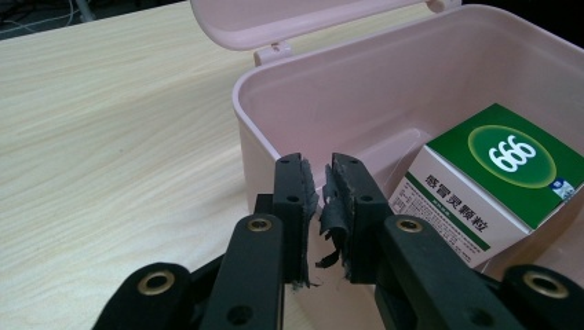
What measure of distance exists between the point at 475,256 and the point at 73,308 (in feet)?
0.864

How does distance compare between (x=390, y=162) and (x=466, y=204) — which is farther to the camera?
(x=390, y=162)

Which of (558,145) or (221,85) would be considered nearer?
(558,145)

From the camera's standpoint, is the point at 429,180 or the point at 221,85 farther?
the point at 221,85

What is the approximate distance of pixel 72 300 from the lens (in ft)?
0.636

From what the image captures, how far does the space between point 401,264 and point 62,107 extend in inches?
13.85

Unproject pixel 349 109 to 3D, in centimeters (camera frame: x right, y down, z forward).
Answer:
(4.4, -4.1, 22.4)

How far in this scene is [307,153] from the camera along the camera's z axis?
0.766 ft

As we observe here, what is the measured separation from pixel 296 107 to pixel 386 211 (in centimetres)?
12.3

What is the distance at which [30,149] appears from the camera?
0.263m

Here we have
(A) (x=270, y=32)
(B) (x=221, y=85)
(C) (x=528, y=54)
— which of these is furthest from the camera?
(B) (x=221, y=85)

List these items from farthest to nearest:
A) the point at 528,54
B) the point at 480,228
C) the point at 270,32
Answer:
the point at 528,54 > the point at 480,228 > the point at 270,32

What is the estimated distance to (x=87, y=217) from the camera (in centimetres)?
22.9

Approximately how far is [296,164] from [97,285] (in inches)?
7.37

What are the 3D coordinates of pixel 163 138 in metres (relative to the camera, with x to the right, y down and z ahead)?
(-0.121, -0.025, 0.283)

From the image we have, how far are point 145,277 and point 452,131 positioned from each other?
206 millimetres

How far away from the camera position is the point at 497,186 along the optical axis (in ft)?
0.577

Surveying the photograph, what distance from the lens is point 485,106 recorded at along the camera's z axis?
245 mm

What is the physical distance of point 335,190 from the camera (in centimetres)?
9.5

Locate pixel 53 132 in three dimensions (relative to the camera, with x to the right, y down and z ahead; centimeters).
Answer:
(-22.2, -3.0, 27.6)

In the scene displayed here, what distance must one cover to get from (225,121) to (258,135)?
20.2 cm

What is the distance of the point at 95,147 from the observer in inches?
10.60

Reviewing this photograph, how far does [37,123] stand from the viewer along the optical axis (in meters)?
0.281
